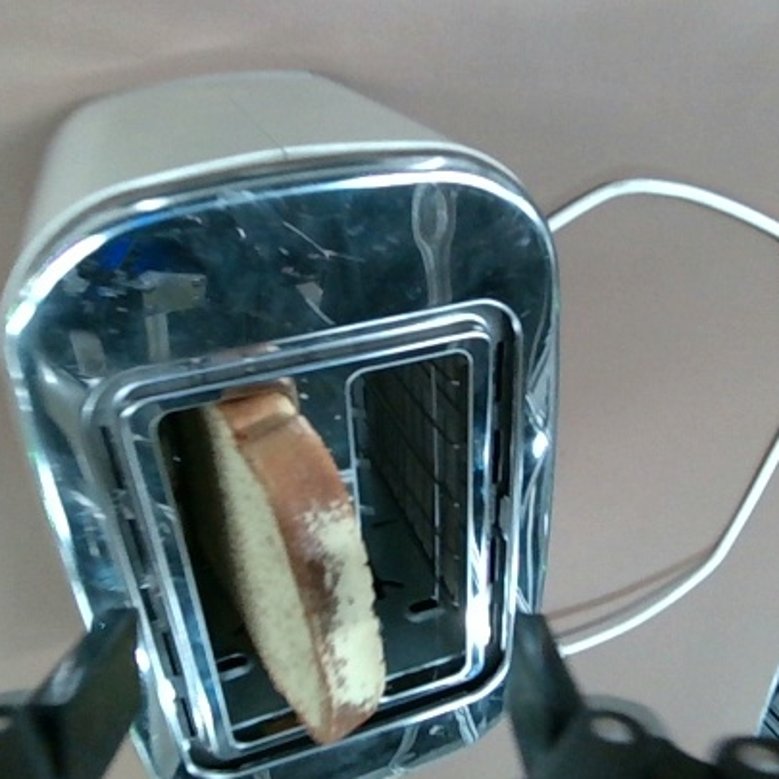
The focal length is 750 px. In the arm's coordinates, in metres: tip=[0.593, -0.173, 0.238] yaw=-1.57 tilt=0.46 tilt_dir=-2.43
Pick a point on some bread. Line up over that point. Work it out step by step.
Bread: at (289, 560)
Going straight down, the gripper lands at: (315, 598)
Gap right in the picture: about -0.005 m
Gap up in the picture: about 0.008 m
Picture right, in the arm's axes = (cos(yaw), sin(yaw)) = (cos(-1.57), sin(-1.57)) = (0.001, -1.000)
Picture up, in the arm's axes = (-sin(yaw), cos(yaw)) = (1.000, 0.001)
Move = gap right * picture right + gap up * picture up = -0.005 * (0.001, -1.000) + 0.008 * (1.000, 0.001) = (0.008, 0.005) m
Target = tip + move = (0.593, -0.173) + (0.008, 0.005) = (0.601, -0.168) m
Length of the move = sqrt(0.008^2 + 0.005^2) = 0.009 m
Lined up already (within 0.02 m)? 0.009 < 0.02, so yes
